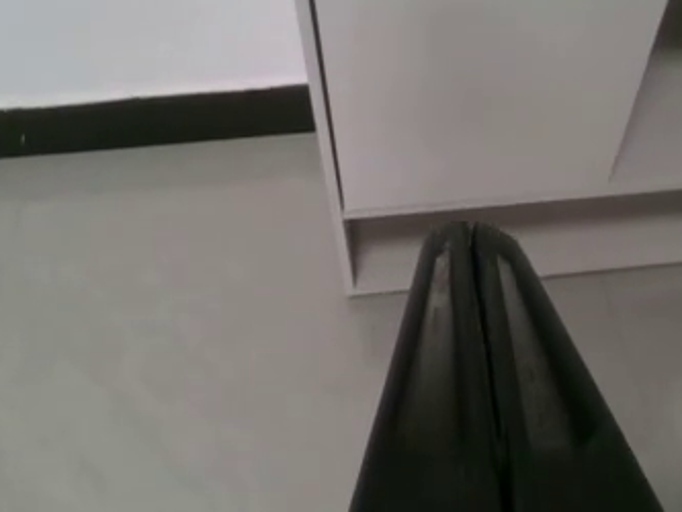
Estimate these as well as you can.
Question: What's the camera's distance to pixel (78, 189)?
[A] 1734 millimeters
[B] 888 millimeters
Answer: [B] 888 millimeters

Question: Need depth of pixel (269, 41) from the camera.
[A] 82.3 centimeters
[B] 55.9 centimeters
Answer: [A] 82.3 centimeters

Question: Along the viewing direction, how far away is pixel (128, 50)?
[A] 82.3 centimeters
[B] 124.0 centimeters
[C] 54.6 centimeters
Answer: [A] 82.3 centimeters

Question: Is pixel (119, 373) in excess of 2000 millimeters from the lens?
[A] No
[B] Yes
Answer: [A] No

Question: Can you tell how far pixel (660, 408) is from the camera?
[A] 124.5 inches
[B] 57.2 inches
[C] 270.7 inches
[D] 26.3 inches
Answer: [D] 26.3 inches

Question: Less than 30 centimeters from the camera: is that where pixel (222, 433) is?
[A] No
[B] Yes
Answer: [A] No

